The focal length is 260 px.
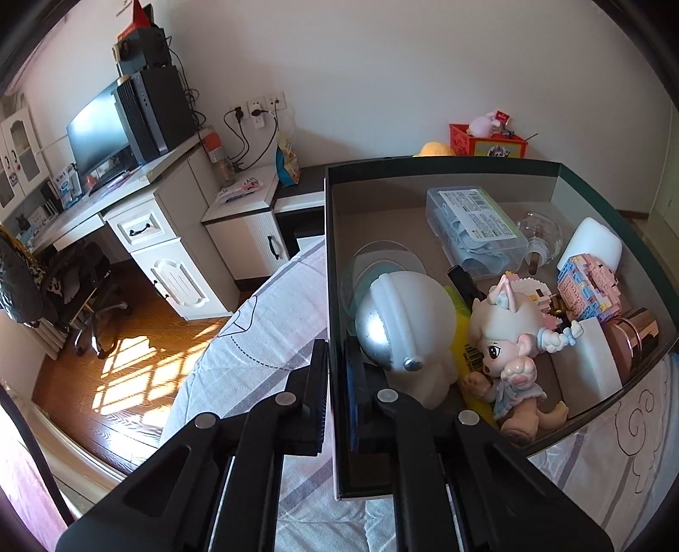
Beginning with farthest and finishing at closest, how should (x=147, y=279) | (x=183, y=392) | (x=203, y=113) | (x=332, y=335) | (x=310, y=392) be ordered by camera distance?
1. (x=147, y=279)
2. (x=203, y=113)
3. (x=183, y=392)
4. (x=332, y=335)
5. (x=310, y=392)

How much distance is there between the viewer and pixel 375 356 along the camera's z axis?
3.78 inches

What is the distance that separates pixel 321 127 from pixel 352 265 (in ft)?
3.52

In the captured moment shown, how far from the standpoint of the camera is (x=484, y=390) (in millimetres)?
99

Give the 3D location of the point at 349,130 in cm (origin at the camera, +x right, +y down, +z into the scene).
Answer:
(6.7, -66.6, 103.2)

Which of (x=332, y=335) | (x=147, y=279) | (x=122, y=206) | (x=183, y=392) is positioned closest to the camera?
(x=332, y=335)

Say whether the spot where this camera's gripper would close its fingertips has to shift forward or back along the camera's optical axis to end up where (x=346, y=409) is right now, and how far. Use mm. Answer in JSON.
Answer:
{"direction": "back", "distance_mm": 46}

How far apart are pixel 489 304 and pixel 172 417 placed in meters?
0.20

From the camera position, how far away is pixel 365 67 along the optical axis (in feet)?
2.68

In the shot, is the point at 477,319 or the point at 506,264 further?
the point at 506,264

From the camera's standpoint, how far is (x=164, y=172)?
71.9 centimetres

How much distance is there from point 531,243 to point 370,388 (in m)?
0.18

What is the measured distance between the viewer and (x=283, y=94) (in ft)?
2.94

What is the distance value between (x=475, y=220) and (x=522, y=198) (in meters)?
0.13

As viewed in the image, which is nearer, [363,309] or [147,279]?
[363,309]

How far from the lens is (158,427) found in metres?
0.78

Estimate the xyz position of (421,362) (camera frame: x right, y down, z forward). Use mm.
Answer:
(31, 29, 85)

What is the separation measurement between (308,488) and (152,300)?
160.6 centimetres

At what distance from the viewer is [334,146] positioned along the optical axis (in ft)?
3.57

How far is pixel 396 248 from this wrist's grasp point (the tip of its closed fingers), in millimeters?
101

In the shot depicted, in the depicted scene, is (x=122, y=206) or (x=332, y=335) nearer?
(x=332, y=335)

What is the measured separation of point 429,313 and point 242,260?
1.08 meters

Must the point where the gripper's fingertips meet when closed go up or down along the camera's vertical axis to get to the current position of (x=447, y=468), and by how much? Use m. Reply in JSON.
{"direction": "down", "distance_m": 0.021}

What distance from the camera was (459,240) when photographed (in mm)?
170

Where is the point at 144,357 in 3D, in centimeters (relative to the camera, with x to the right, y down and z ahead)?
(-96.7, 39.4, 103.1)

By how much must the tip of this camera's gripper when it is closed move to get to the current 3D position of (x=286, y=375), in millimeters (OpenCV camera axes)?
(-29, 24, 21)

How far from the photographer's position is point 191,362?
98.7 cm
